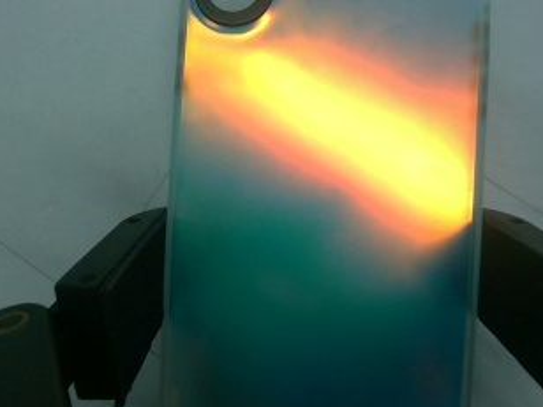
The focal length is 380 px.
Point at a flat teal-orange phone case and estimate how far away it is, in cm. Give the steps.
Position in the image: (323, 221)
Opposite edges: (170, 206), (478, 215)
Apparent span = √((478 - 170)² + (215 - 206)²) = 308 px
Physical span ≈ 6.7 cm
Distance from the camera = focal length · physical span / apparent span = 380 · 6.7 / 308 = 8.3 cm
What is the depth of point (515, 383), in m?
0.102
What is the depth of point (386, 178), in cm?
8.3
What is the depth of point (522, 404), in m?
0.103
